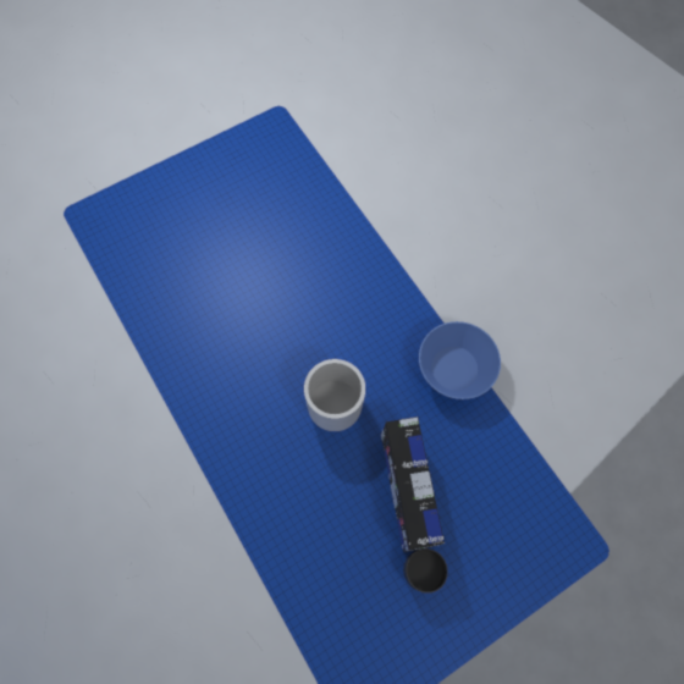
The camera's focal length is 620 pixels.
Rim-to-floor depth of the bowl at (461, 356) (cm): 3.0
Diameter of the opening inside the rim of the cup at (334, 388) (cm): 5.4
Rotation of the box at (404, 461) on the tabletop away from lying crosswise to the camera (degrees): 81
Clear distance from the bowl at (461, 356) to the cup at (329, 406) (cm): 6.7
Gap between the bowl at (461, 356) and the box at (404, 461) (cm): 4.4
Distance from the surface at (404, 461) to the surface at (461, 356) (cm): 16.3
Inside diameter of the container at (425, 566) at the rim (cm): 3.9
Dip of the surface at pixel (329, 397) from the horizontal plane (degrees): 0
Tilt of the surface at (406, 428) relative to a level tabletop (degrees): 0
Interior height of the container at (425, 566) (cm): 2.3
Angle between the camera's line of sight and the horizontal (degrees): 69
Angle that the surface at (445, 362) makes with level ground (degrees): 0
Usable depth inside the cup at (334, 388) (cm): 6.0
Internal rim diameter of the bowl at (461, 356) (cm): 8.6
